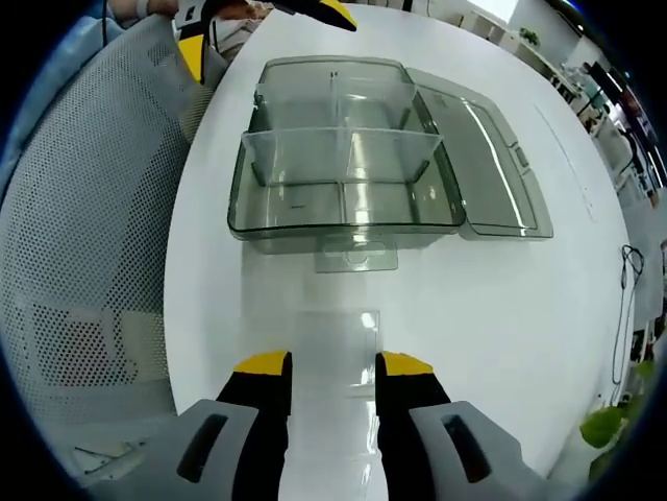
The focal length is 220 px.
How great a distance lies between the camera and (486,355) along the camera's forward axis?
12.3cm

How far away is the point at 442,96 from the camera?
5.81 inches

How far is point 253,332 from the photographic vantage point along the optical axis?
0.124m

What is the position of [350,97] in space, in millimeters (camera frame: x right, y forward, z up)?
(16, 173, 151)

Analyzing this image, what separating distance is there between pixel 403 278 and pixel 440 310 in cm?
3.4

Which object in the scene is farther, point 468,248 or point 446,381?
point 468,248

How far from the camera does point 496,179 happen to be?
129 mm

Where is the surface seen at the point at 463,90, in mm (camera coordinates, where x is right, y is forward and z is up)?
(132, 148, 168)

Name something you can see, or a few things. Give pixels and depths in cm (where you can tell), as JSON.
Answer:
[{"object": "short divider", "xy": [342, 329], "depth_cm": 12.7}, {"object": "open box", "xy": [312, 224]}]

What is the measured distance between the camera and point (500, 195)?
0.413 ft

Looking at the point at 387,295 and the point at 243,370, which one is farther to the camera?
the point at 387,295

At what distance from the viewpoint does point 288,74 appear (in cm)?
13.9

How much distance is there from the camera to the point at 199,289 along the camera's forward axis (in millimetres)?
129

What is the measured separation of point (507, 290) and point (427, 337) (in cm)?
8.2

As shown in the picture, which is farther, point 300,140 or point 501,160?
point 501,160

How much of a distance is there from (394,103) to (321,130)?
11.3cm

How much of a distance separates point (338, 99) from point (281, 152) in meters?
0.110

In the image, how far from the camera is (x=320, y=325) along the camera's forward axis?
127mm
